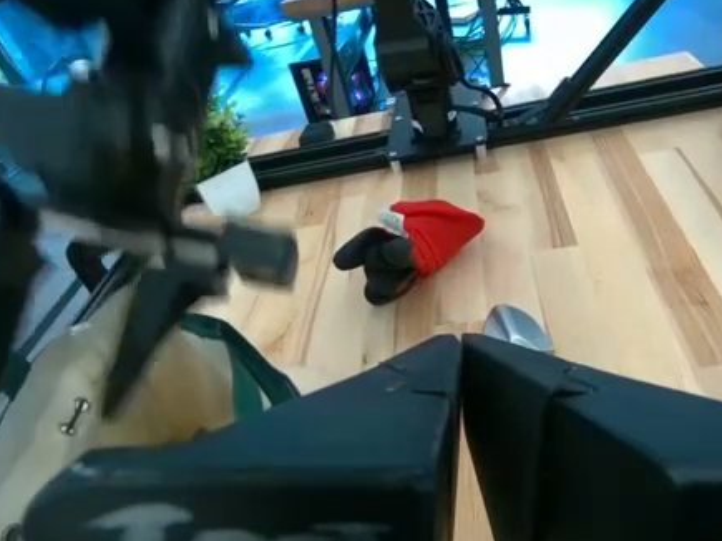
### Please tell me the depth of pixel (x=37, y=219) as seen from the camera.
9.2 inches

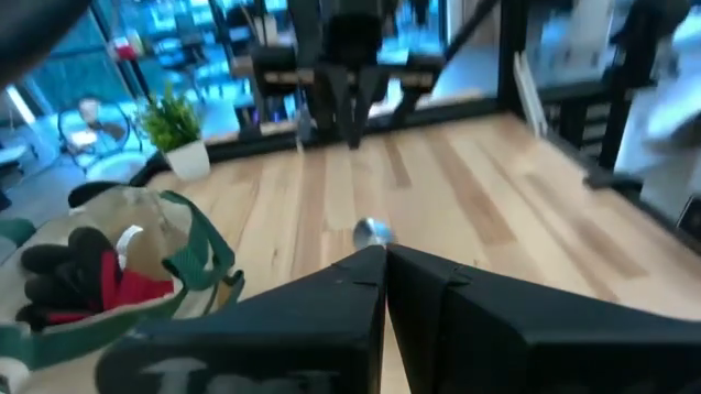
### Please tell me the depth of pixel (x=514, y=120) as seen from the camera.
26.2 inches

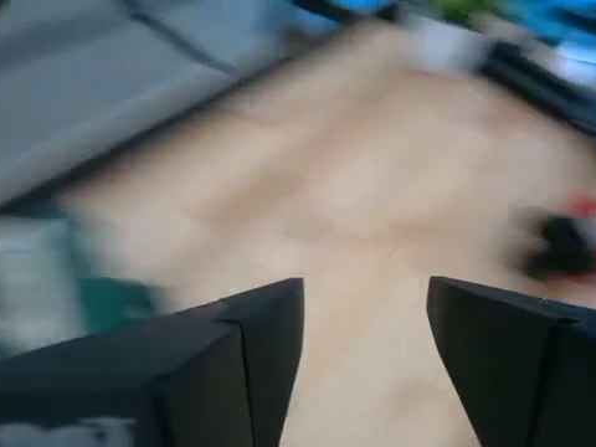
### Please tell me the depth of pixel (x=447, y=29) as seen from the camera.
17.7 inches

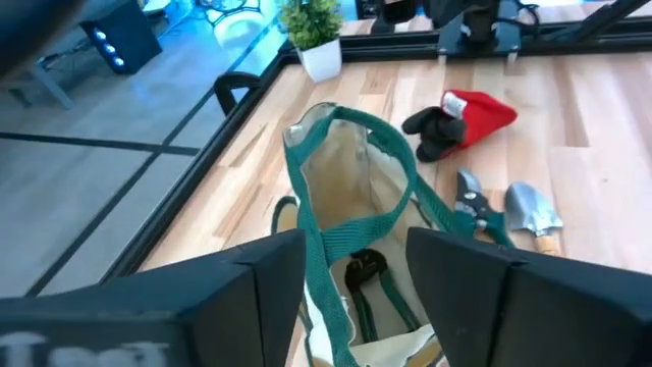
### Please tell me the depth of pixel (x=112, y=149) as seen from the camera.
87.5 inches

